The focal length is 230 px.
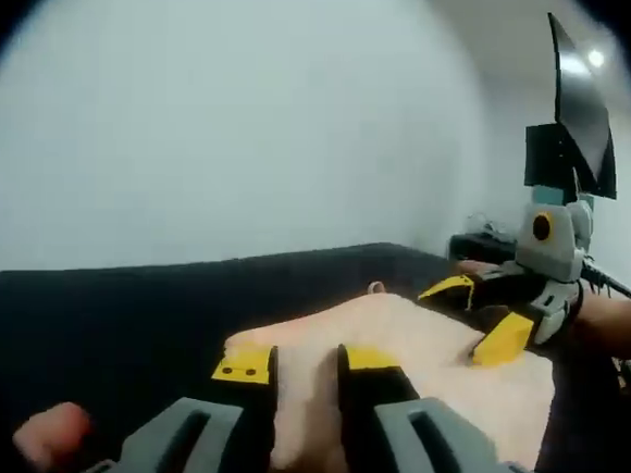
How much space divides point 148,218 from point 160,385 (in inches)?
11.82

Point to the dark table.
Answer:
[112, 310]

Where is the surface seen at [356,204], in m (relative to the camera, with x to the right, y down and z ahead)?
(0.110, -0.086, 0.613)

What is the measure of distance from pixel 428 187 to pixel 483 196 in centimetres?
101.1

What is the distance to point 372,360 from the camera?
0.274ft

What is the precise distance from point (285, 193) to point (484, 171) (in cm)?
162.6

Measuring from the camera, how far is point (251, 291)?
0.29 m

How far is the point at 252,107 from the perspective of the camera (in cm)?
37.8

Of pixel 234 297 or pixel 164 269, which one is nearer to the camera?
pixel 234 297

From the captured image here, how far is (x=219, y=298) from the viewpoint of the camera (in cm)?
25.5

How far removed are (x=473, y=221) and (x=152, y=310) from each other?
1.70 m

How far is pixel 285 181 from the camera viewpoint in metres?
0.47

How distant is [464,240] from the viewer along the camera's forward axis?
1091 millimetres

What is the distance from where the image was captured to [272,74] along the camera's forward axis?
0.38 m

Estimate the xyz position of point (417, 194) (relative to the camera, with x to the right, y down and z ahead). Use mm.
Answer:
(381, -161, 795)

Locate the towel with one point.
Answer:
(418, 341)

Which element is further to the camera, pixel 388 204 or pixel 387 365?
pixel 388 204

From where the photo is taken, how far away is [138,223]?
0.30 metres

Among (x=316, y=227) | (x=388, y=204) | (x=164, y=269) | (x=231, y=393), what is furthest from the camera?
(x=388, y=204)
